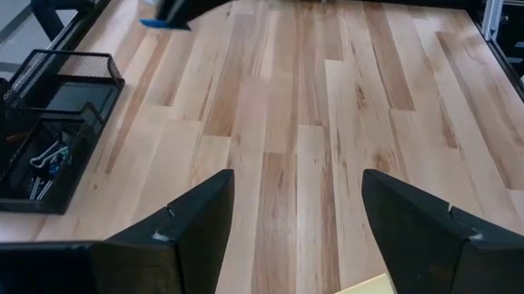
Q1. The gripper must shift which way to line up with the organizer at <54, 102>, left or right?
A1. Left.

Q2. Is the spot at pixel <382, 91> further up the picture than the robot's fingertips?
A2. Yes.

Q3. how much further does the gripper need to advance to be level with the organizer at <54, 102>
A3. 29.4 cm.

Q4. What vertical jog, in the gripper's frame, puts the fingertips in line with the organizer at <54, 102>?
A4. Down by 4.1 cm.

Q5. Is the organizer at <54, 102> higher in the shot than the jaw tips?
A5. Yes.

